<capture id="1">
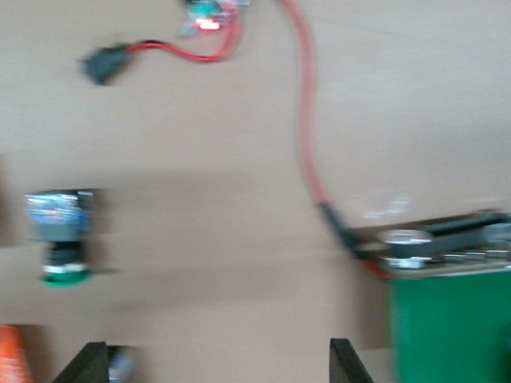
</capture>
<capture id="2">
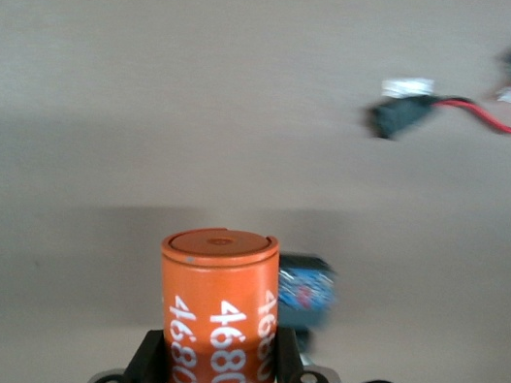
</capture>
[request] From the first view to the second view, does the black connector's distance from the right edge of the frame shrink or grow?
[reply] shrink
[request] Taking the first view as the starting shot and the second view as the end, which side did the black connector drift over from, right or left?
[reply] left
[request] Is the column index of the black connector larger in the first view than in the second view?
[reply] no
